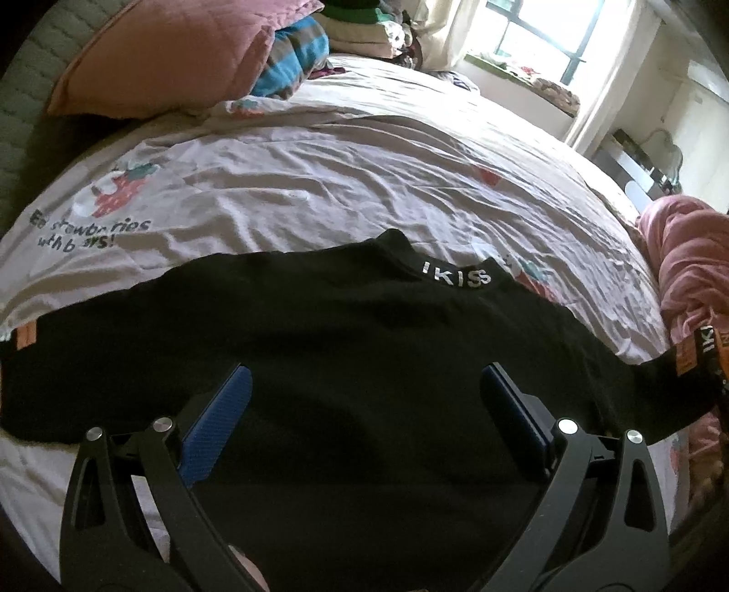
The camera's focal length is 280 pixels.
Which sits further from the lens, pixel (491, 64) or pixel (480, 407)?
Pixel (491, 64)
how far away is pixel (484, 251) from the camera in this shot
13.5 inches
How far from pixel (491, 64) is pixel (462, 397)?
108.9 inches
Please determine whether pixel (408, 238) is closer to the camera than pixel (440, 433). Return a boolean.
False
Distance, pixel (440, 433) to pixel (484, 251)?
9.6 inches
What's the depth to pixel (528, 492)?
6.5 inches
